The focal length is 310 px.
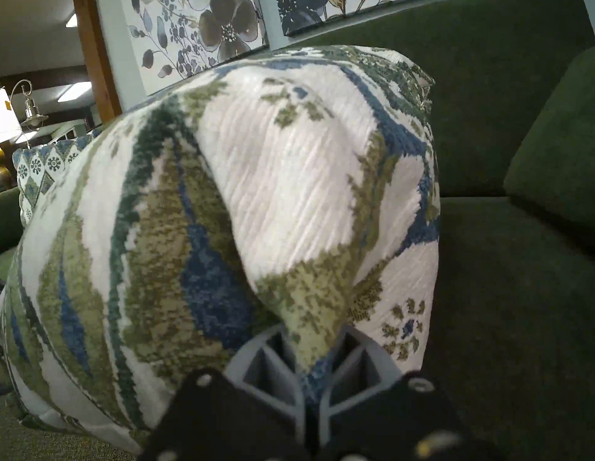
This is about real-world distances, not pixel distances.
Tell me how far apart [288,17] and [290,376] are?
1.284 meters

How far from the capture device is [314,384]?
0.262 feet

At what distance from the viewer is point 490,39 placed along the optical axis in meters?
0.517

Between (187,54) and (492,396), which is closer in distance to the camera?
(492,396)

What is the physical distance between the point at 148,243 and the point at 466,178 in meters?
0.608

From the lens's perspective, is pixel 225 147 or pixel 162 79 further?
pixel 162 79

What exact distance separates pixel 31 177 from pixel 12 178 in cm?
68.4

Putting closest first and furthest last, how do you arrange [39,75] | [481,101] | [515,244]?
1. [515,244]
2. [481,101]
3. [39,75]

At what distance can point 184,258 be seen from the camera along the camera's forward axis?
10.5 centimetres

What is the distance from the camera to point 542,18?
18.36 inches

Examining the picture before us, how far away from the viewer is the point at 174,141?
0.100 metres

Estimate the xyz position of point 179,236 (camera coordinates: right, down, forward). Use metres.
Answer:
(-0.041, 0.002, 0.104)

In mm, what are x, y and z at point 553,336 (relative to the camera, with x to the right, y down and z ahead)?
(186, 77, 188)

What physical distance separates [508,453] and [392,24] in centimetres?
78.0

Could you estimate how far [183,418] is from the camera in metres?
0.062

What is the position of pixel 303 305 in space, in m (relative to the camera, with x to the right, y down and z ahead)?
(0.002, 0.021, 0.085)

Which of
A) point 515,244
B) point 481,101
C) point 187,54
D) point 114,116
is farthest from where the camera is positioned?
point 114,116

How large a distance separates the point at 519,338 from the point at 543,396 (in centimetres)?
5.1

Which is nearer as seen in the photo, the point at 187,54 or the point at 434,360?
the point at 434,360

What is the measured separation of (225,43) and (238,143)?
1401 mm

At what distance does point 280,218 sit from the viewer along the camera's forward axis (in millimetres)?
89

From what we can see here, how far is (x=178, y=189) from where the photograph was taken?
10.2cm

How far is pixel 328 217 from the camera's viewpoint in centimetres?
8.8
